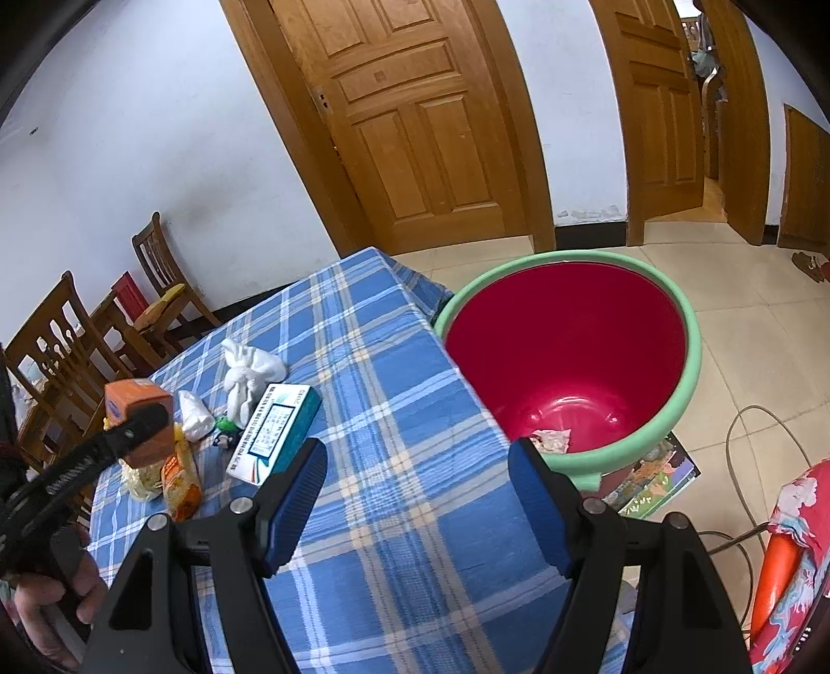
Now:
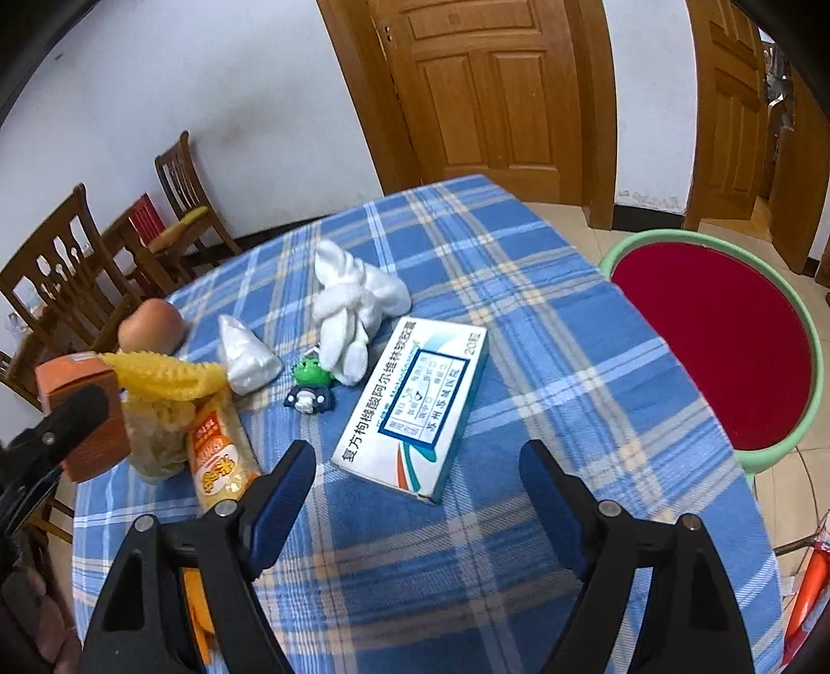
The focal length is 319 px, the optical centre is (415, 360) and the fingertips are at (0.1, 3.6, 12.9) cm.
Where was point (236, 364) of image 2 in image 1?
[187, 422]
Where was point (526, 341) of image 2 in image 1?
[346, 389]
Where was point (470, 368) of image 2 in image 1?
[294, 412]
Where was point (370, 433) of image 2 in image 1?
[243, 454]
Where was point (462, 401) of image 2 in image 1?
[286, 432]
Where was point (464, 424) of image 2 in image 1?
[295, 447]
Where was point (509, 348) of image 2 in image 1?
[335, 395]
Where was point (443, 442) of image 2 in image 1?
[273, 456]
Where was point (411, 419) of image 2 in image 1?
[262, 444]
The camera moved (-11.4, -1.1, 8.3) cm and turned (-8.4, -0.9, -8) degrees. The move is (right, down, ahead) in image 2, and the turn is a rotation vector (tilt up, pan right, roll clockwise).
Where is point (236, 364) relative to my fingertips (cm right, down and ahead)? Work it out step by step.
Same point in image 1: (187, 422)
Lens distortion: too large to triangulate
Depth ≈ 18.3 cm
Right of the camera ≈ -11.6 cm
Down from the camera ≈ 0.3 cm
Offset = (right, down, depth) - fingertips = (-11.6, 0.3, 18.3) - (0.1, 3.6, 12.9) = (-11.7, -3.3, 5.4) cm
Is that point where the fingertips would close? no
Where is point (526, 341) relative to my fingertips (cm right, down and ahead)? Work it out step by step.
Same point in image 1: (346, 389)
Lens distortion: small
With the camera's turn undone = (346, 389) rotated by (8.4, 0.9, 8) degrees = (351, 333)
Parallax in x = 351 - 526 = -175 px
Pixels from centre = 351 - 415 = -64 px
Depth = (focal length * move right - pixels from centre * move ahead) / parallax = (319 * (-11.4) - (-64) * 8.3) / (-175) = (-3636.6 - (-531.2)) / (-175) = -3105.4 / (-175) = 17.7 cm
Right of the camera ≈ 6.5 cm
Down from the camera ≈ -1.1 cm
Offset = (right, down, depth) - fingertips = (6.5, -1.1, 17.7) - (0.1, 3.6, 12.9) = (6.4, -4.7, 4.8) cm
Is that point where the fingertips would close? no
